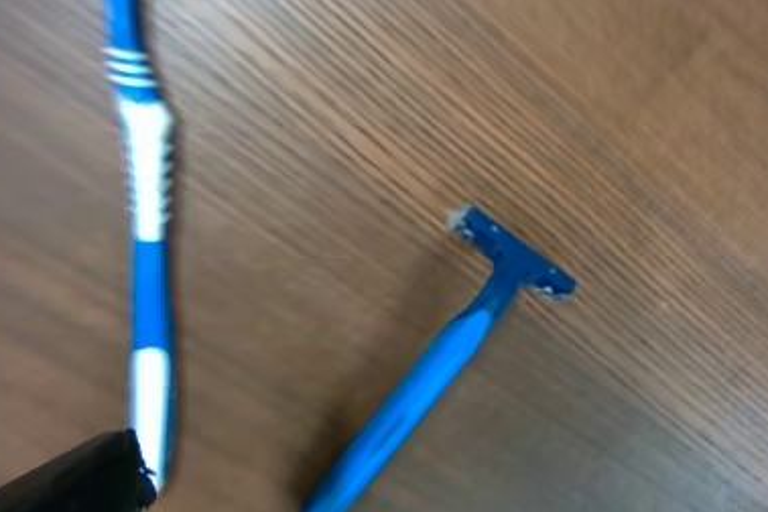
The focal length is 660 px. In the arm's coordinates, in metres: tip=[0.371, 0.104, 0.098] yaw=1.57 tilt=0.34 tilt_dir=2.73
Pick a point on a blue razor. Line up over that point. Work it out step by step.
Blue razor: pixel (523, 271)
Spot straight below the gripper: (409, 292)
Error right in the image ≈ 0.032 m
Error up in the image ≈ 0.008 m
Image right, in the arm's axes = (cos(yaw), sin(yaw)) = (cos(1.57), sin(1.57)) = (0.001, 1.000)
Image up, in the arm's axes = (-sin(yaw), cos(yaw)) = (-1.000, 0.001)
Move = error right * image right + error up * image up = 0.032 * (0.001, 1.000) + 0.008 * (-1.000, 0.001) = (-0.008, 0.032) m
Goal = tip + move = (0.371, 0.104) + (-0.008, 0.032) = (0.363, 0.136) m
Distance to move = sqrt((-0.008)^2 + 0.032^2) = 0.033 m
Lined up before moving (within 0.02 m)? 0.033 >= 0.02, so no
